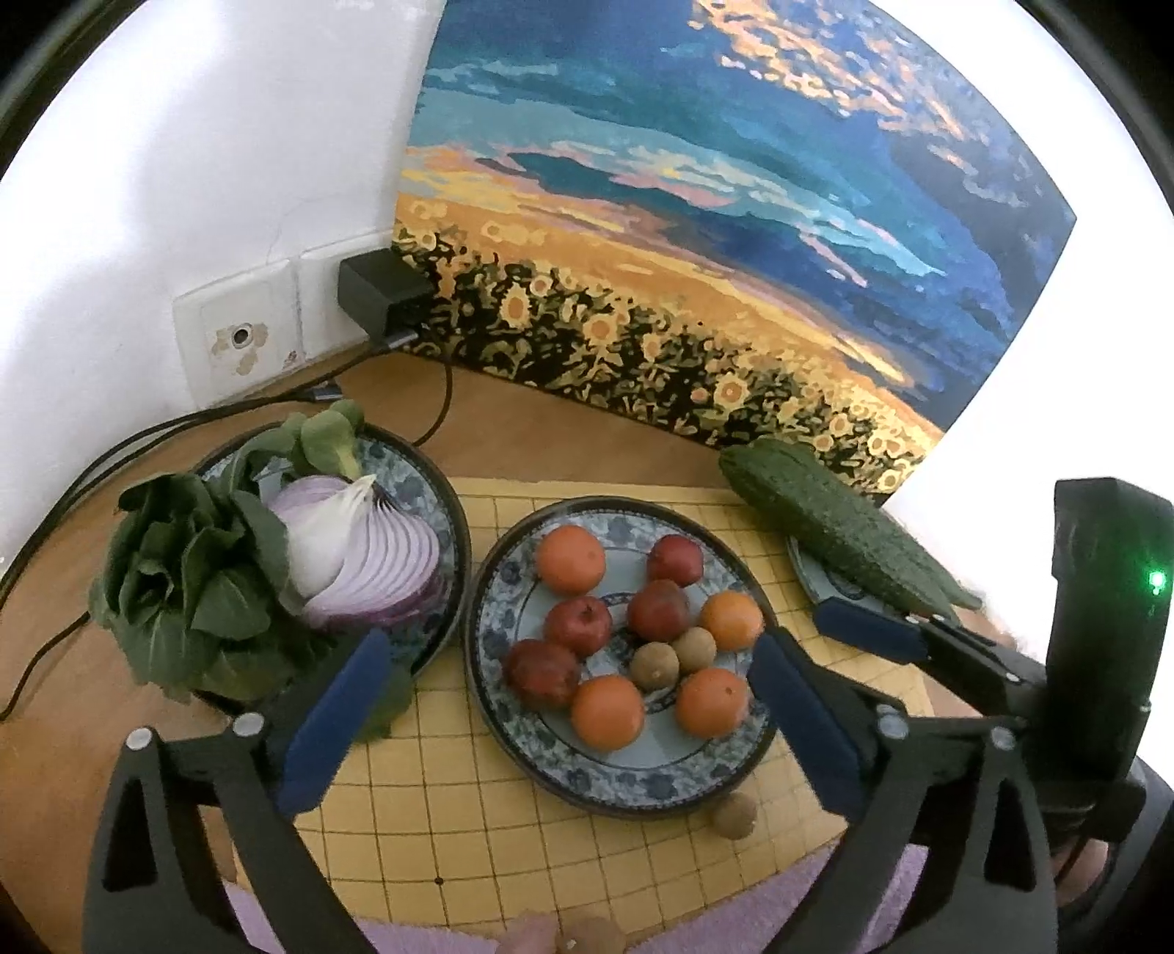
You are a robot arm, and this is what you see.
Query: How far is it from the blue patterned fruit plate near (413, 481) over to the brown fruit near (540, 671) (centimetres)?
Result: 12.7 cm
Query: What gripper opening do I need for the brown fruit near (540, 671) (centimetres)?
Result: 3.1 cm
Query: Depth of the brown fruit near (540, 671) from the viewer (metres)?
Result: 0.170 m
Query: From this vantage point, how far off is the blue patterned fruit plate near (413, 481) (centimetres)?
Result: 23.7 cm
